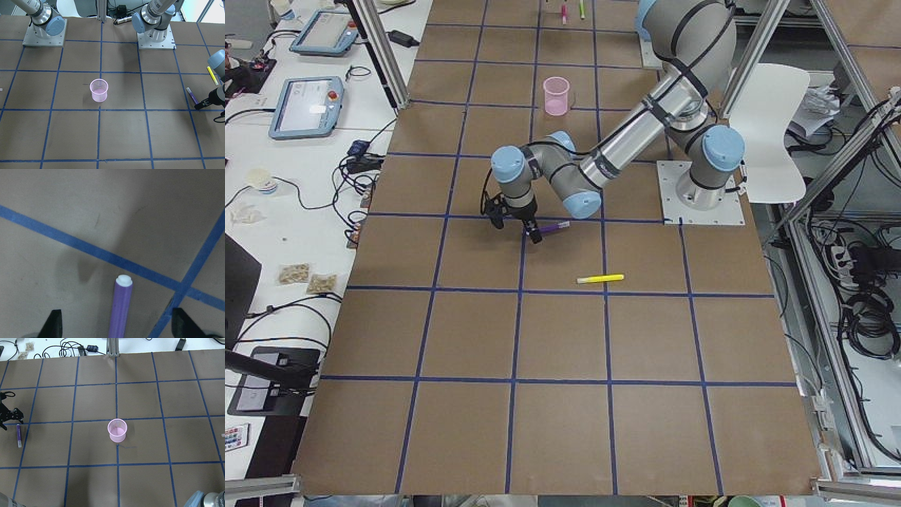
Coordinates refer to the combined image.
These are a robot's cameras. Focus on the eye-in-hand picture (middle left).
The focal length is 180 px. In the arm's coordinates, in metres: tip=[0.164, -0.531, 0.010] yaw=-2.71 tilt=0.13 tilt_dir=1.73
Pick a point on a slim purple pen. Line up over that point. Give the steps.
Slim purple pen: pixel (121, 309)
Spot straight below the gripper: (115, 305)
Gap right in the picture ≈ 0.006 m
Gap up in the picture ≈ -0.005 m
Picture right, in the arm's axes = (cos(yaw), sin(yaw)) = (cos(-2.71), sin(-2.71)) = (-0.908, -0.418)
Picture up, in the arm's axes = (-sin(yaw), cos(yaw)) = (0.418, -0.908)
Move = gap right × picture right + gap up × picture up = 0.006 × (-0.908, -0.418) + (-0.005) × (0.418, -0.908) = (-0.008, 0.002) m
Goal = tip + move = (0.164, -0.531) + (-0.008, 0.002) = (0.156, -0.529) m
Length of the move = √((-0.008)² + 0.002²) = 0.008 m
Lined up already (within 0.02 m)? 0.008 < 0.02, so yes
